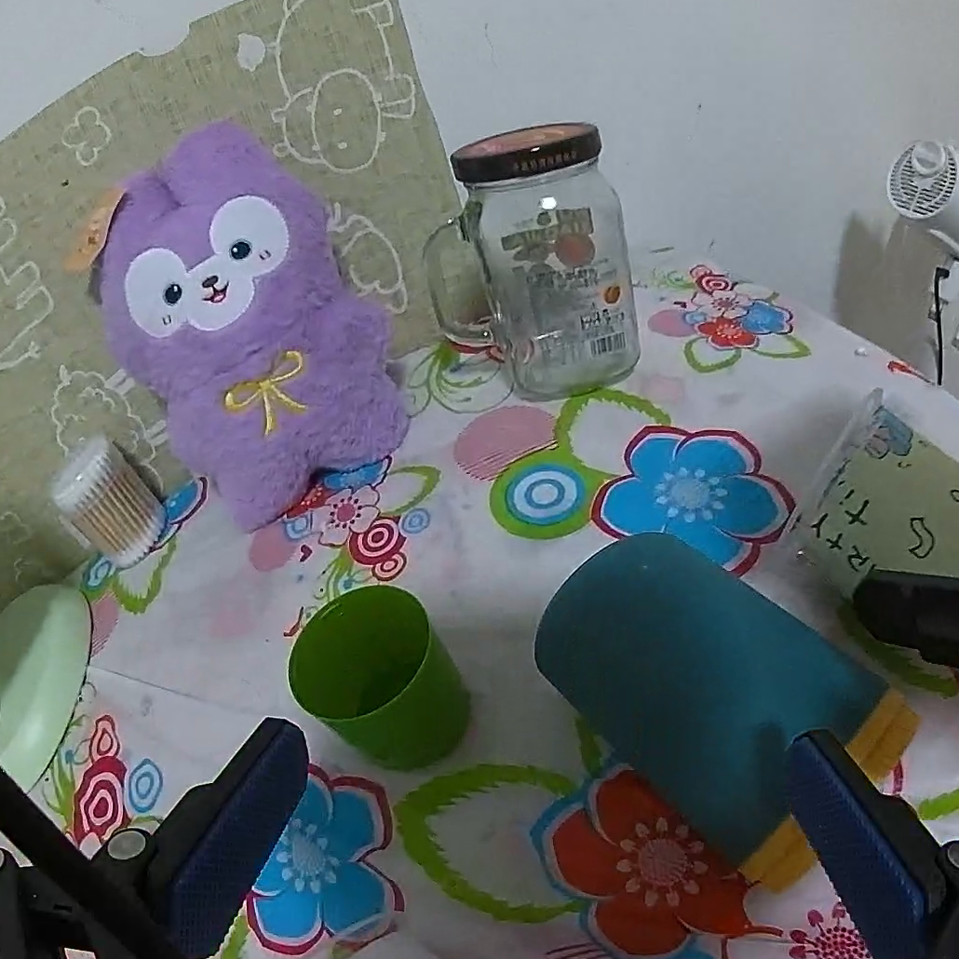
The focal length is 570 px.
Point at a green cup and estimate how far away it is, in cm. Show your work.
Pixel: (369, 666)
Endpoints: (330, 602), (422, 766)
Apparent size = √((422 − 330)² + (766 − 602)²) = 188 px
Real size ≈ 6.6 cm
Depth = focal length × real size ÷ apparent size = 570 × 6.6 ÷ 188 = 20.0 cm
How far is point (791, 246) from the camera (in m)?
0.502
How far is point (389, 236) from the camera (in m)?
0.324
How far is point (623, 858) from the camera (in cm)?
16.2
